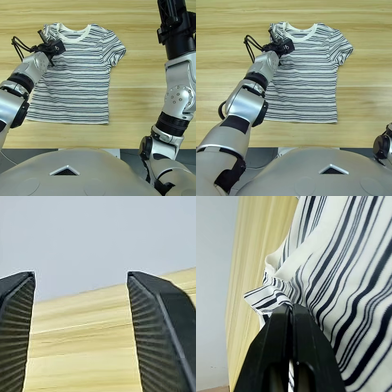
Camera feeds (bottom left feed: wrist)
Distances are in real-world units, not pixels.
<question>Compute the norm of the vector from the spot at pixel (106, 382) to the spot at pixel (7, 379).</question>
<answer>445 millimeters</answer>
<question>Which sits further from the lens, the spot at pixel (51, 388) or the spot at pixel (136, 283)?</question>
<answer>The spot at pixel (51, 388)</answer>
<question>Tell me the distance from the viewpoint to the spot at pixel (93, 331).</question>
<answer>707 millimeters</answer>
<question>Estimate how far the spot at pixel (96, 317) lies from the spot at pixel (136, 283) in the physical scene.</question>
<answer>693 millimeters</answer>
<question>how far the spot at pixel (97, 329) from the spot at pixel (51, 388)</question>
<answer>202 millimeters</answer>
<question>the spot at pixel (96, 317) vs the spot at pixel (7, 379), which is further away</question>
<answer>The spot at pixel (96, 317)</answer>
<question>Let me know the depth of the spot at pixel (106, 382).</question>
<answer>502 millimeters</answer>
<question>Checking: how far is the spot at pixel (97, 329) from my camera right now?</question>
<answer>704 millimeters</answer>
